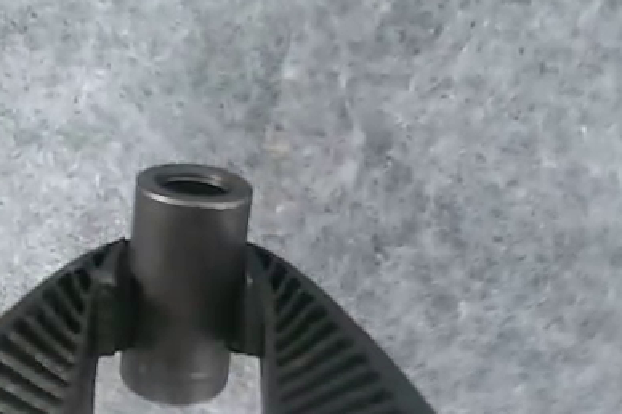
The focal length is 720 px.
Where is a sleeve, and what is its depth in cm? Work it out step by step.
Pixel: (191, 220)
Edge pixels: (177, 405), (198, 165)
Size in pixels = sqrt((198 - 177)^2 + (405 - 165)^2) = 241 px
True size ≈ 4.1 cm
Distance from the camera = focal length * true size / size in pixels = 720 * 4.1 / 241 = 12.2 cm
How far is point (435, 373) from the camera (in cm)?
15.4
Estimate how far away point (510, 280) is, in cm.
15.2
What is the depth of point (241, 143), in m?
0.151
